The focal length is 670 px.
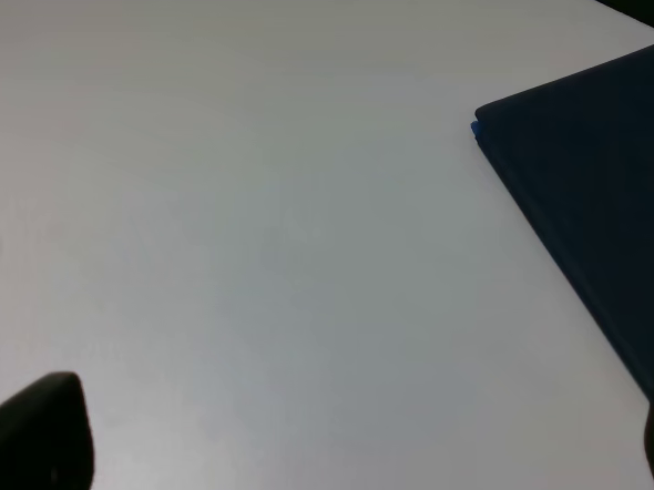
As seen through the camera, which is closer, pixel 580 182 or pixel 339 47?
pixel 580 182

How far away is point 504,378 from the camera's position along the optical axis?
0.364 metres

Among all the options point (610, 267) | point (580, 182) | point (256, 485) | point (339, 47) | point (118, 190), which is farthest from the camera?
point (339, 47)

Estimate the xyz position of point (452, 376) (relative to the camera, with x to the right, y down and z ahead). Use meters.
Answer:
(0.068, 0.071, 0.366)

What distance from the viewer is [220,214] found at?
0.432 metres

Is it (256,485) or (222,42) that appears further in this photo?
(222,42)

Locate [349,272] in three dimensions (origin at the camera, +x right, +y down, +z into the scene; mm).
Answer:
(14, 16, 404)

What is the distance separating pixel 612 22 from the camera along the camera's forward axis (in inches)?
19.67

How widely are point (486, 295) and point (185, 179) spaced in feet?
0.682

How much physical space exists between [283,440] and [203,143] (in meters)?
0.213

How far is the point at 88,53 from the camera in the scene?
516 mm

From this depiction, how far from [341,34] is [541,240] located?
0.222 m

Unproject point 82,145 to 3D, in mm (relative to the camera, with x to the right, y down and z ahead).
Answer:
(-168, -68, 469)

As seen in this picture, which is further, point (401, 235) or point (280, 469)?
point (401, 235)

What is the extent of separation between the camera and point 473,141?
17.72 inches

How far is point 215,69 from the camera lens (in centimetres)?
50.0

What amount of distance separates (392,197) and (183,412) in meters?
0.181

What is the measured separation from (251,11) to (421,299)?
0.921 feet

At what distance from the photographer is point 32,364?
38.5 centimetres

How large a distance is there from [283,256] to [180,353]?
83 millimetres

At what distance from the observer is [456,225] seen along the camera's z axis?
41.6 cm

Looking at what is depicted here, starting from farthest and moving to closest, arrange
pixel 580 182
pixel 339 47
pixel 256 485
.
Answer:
pixel 339 47, pixel 580 182, pixel 256 485

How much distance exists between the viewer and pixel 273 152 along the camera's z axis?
45.5 centimetres
